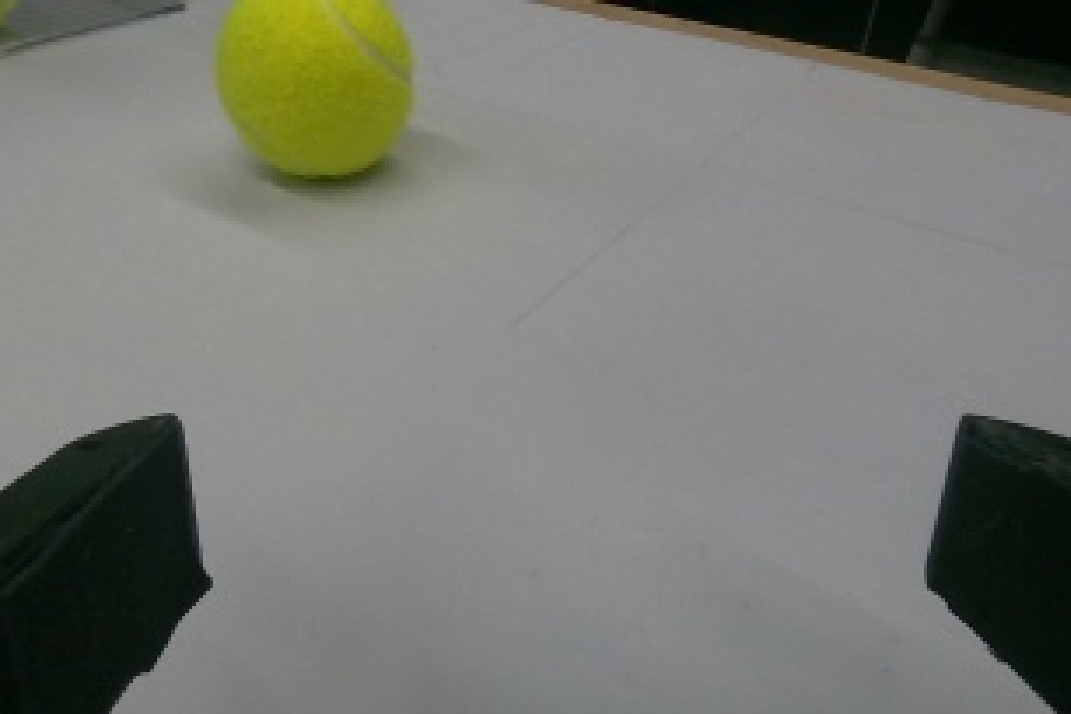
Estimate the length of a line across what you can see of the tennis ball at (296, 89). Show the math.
Actual size ≈ 6.1 cm
Endpoints: (218, 89), (411, 89)
Size in the image = 411 − 218 = 193 px
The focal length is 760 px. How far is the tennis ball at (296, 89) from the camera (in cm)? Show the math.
Depth = focal length × actual size ÷ size in the image = 760 × 6.1 ÷ 193 = 24.0 cm
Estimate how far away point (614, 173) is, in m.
0.28
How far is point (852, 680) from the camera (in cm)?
13.5
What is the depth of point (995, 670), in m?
0.14
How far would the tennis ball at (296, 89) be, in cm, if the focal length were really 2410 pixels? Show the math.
Depth = focal length × actual size ÷ size in the image = 2410 × 6.1 ÷ 193 = 76.2 cm
